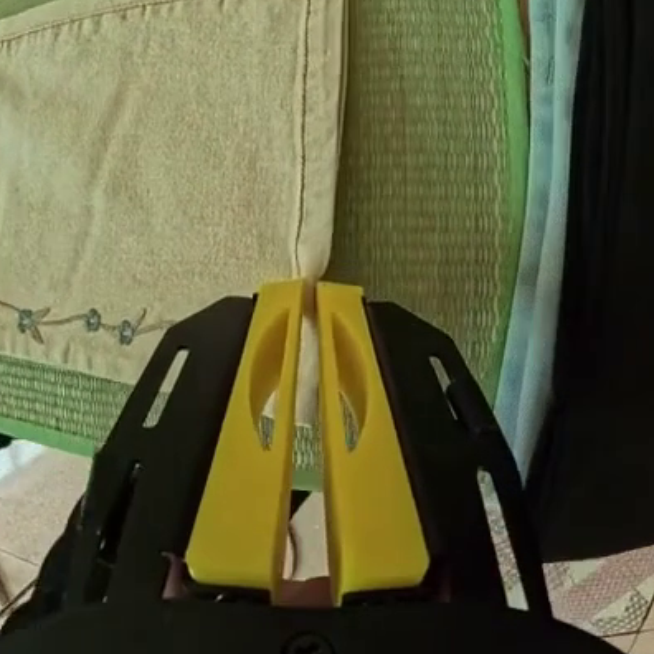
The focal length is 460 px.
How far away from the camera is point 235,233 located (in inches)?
7.80

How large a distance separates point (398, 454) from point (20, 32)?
29.1cm

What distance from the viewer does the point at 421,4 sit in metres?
0.175

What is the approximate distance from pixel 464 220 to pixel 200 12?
15.5 cm

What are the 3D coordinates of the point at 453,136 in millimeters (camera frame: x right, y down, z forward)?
(54, -80, 184)

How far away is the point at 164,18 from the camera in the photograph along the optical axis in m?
0.185

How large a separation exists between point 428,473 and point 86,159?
0.706 feet

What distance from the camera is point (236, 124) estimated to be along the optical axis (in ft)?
0.622

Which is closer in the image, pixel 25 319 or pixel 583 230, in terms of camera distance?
pixel 583 230

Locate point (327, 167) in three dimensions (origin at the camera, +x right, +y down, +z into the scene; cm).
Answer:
(0.1, -6.6, 18.7)

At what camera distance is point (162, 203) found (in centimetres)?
20.1

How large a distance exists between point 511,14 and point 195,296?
0.193m

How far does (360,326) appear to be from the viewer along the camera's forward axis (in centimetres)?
10.2

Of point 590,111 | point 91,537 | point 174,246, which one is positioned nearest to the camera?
point 91,537

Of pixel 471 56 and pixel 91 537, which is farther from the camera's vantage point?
pixel 471 56

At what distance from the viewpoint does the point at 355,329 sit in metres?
0.101

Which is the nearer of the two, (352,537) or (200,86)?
(352,537)

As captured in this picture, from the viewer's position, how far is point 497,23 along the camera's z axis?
0.564 feet

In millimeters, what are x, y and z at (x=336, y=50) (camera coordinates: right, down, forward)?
(5, -118, 178)

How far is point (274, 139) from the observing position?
188mm

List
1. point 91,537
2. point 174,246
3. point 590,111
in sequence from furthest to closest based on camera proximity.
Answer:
point 174,246 > point 590,111 > point 91,537

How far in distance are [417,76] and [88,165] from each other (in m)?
0.161
